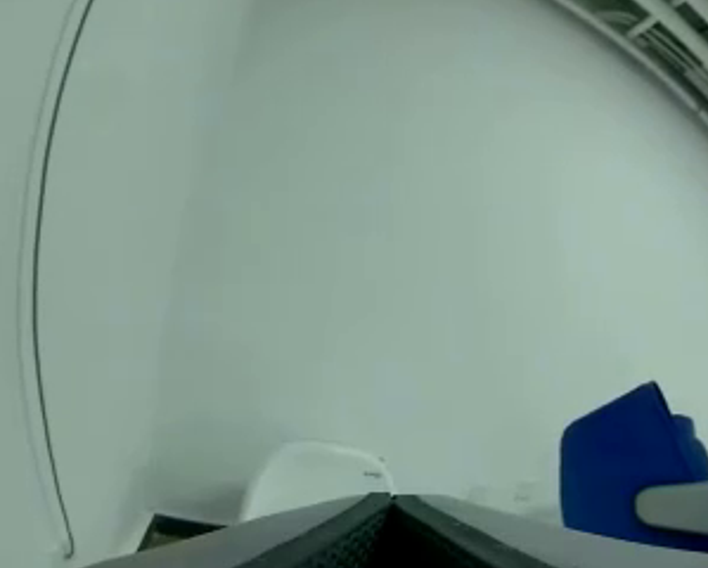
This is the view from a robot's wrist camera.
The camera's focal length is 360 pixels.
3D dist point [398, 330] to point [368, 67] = 1.0 m
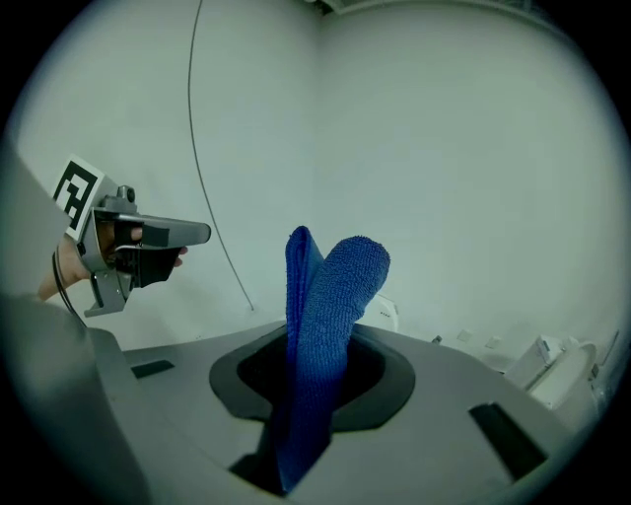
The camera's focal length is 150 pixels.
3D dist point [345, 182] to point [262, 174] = 0.5 m
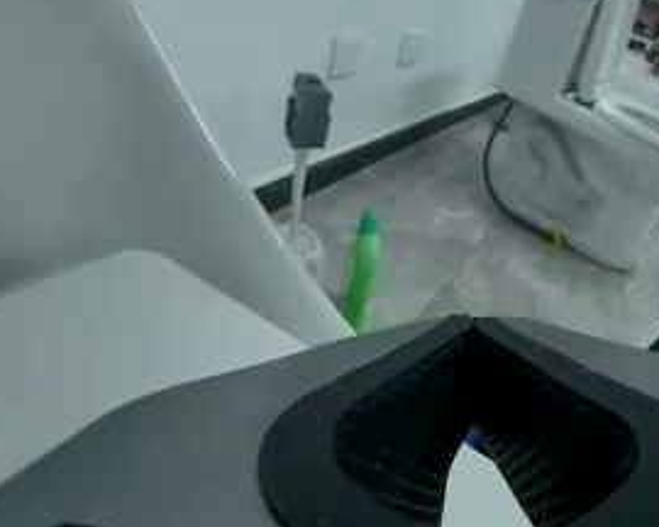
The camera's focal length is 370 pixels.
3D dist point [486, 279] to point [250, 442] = 0.8 m
